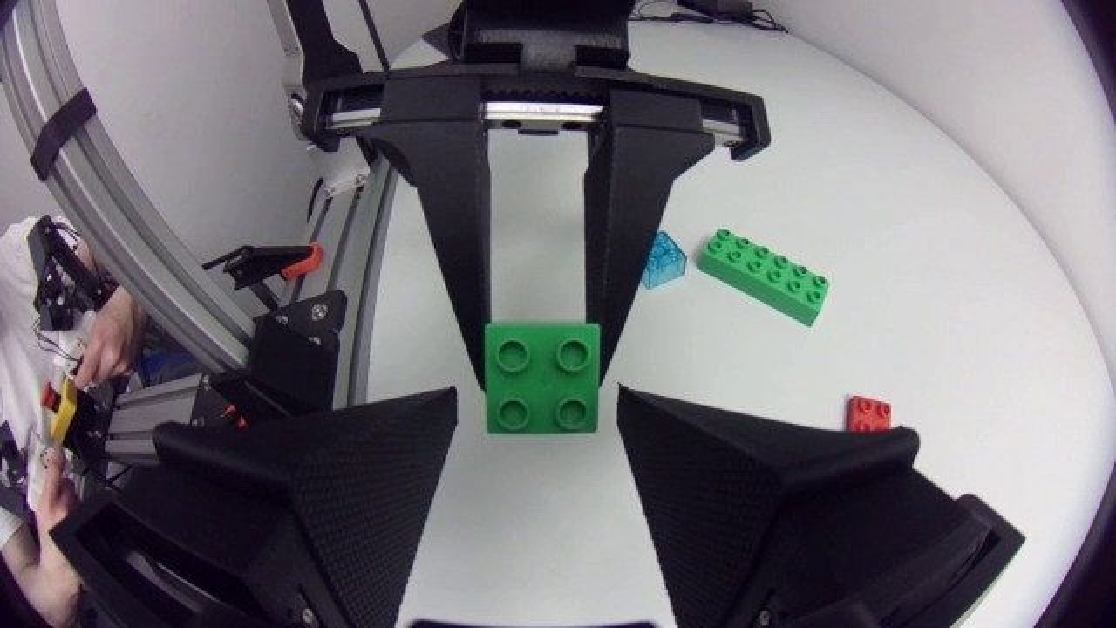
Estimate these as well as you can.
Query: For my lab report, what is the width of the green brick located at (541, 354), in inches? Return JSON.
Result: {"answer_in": 1.2}
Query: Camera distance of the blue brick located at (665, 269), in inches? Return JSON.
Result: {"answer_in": 10.4}
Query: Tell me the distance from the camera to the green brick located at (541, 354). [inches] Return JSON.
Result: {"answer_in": 4.1}
